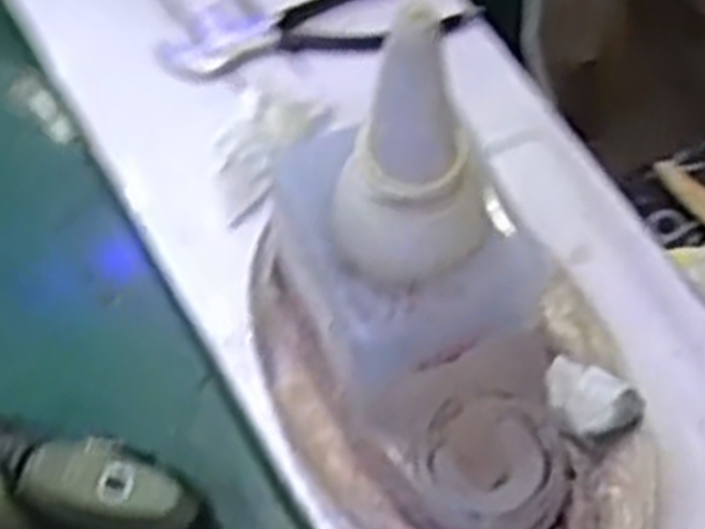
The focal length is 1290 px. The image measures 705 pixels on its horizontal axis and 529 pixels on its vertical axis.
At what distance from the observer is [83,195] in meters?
0.823

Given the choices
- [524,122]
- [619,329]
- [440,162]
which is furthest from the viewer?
[524,122]

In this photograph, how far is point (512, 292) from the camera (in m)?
0.607

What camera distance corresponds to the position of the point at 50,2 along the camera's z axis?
0.831m

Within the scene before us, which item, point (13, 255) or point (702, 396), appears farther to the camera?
point (13, 255)

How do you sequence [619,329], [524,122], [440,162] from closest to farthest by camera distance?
[440,162] < [619,329] < [524,122]

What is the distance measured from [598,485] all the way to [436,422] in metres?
0.095

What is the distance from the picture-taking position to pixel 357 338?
1.914 ft

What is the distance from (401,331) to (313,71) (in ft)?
0.886

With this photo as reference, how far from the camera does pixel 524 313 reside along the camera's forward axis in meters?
0.633

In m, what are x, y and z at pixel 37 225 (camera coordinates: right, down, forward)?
(-0.198, -0.024, 0.826)

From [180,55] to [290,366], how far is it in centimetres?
23.6

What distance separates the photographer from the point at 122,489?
65.1 cm

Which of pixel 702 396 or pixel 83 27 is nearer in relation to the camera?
pixel 702 396

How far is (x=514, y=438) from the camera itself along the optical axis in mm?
645

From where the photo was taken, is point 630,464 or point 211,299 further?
point 211,299

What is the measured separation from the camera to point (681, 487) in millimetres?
654

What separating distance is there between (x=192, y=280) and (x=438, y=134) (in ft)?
0.832

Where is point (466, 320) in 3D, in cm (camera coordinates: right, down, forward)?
(5.4, 2.6, 60.3)

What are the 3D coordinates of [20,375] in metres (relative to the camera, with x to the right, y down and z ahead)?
(-0.202, 0.068, 0.794)

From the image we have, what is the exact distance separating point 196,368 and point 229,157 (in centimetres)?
13.0

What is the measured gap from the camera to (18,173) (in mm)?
840

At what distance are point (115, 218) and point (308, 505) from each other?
244mm
